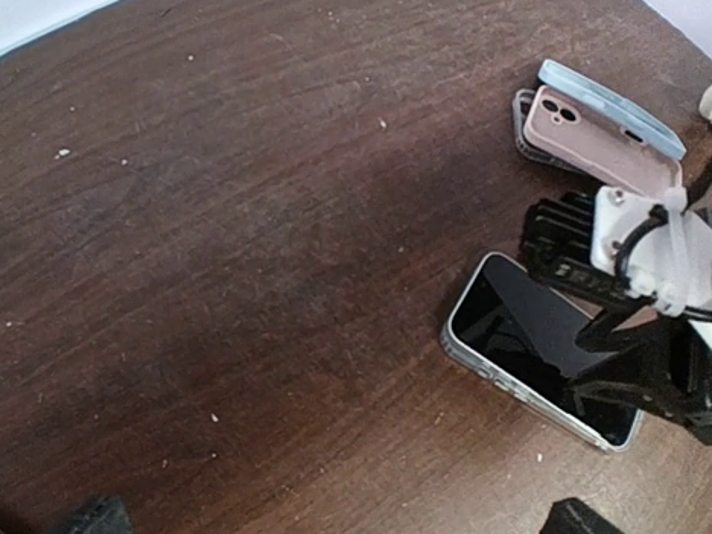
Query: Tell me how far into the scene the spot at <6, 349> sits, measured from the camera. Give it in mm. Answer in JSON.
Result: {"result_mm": 271}
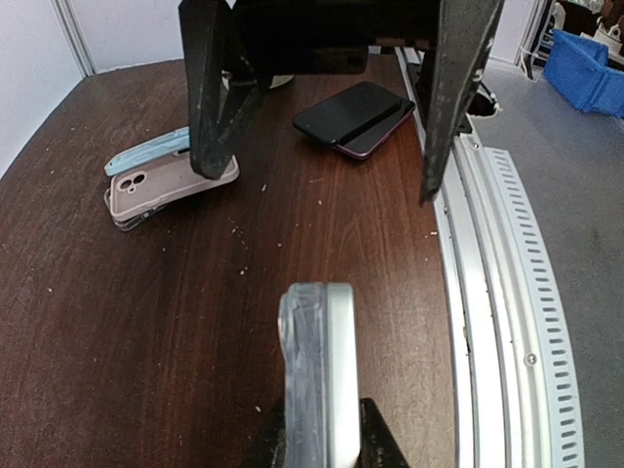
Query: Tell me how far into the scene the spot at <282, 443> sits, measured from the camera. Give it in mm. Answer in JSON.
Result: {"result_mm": 72}
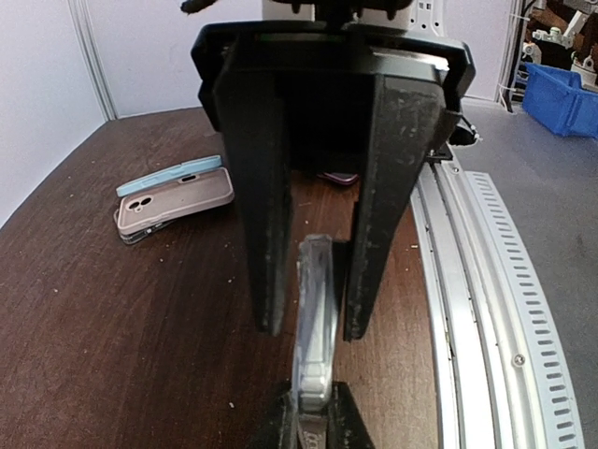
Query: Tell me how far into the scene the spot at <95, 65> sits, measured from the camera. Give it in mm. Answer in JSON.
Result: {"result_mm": 622}
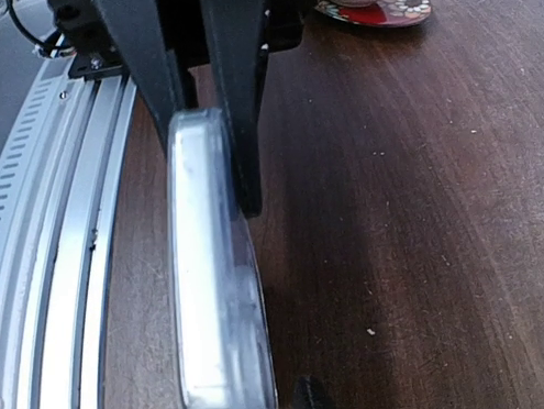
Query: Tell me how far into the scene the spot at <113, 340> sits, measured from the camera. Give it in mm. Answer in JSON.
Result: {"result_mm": 195}
